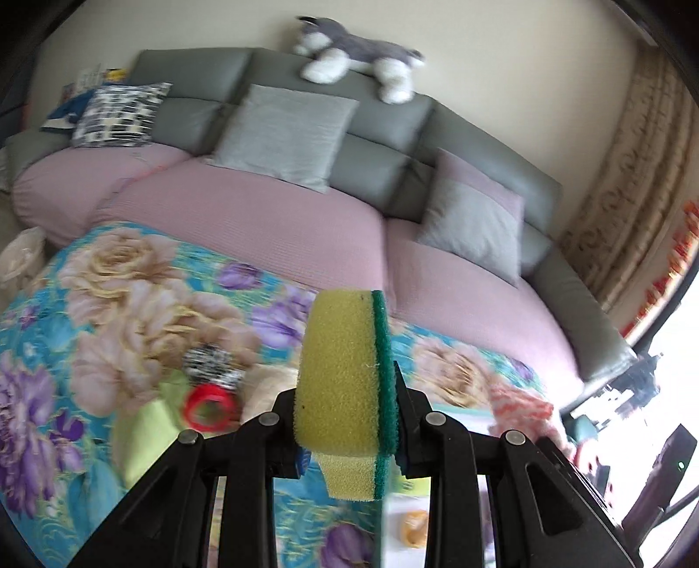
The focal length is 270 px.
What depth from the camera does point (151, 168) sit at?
0.604m

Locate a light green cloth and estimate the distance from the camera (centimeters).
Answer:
(149, 433), 16.7 centimeters

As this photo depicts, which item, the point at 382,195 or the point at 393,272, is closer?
the point at 393,272

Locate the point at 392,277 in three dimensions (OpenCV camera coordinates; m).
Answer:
(0.103, -0.054, 0.619)

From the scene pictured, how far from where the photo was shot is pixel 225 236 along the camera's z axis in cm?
45.9

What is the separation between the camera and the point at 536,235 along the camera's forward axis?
3.157ft

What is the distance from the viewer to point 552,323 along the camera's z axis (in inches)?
28.62

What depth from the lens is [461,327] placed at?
531 mm

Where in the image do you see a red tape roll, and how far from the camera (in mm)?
[210, 404], 224 mm

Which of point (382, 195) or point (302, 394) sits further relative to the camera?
point (382, 195)

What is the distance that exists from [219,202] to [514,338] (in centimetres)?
77.1

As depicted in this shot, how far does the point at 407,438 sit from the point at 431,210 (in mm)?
809

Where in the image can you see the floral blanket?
(88, 306)

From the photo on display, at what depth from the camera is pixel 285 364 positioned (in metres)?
0.320

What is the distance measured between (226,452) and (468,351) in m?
0.481

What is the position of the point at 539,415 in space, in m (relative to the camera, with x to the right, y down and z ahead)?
(0.175, 0.105, 0.183)

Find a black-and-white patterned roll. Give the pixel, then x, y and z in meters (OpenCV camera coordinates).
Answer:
(210, 361), at (-0.141, 0.062, 0.244)

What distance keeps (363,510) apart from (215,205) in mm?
609

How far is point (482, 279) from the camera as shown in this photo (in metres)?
0.717

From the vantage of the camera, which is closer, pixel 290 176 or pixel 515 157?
pixel 290 176

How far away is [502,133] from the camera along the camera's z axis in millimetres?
910
